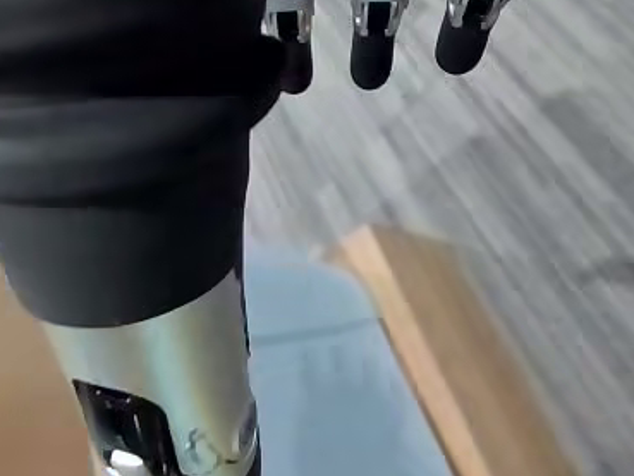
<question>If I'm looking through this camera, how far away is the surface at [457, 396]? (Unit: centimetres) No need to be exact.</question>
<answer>51 centimetres.</answer>
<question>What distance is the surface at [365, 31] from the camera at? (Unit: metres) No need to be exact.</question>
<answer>0.16 metres.</answer>
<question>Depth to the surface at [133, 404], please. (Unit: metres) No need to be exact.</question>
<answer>0.08 metres.</answer>
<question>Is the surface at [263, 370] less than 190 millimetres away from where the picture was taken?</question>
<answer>No.</answer>
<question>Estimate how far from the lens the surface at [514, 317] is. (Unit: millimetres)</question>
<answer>596 millimetres.</answer>
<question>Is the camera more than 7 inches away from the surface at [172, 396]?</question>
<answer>No.</answer>
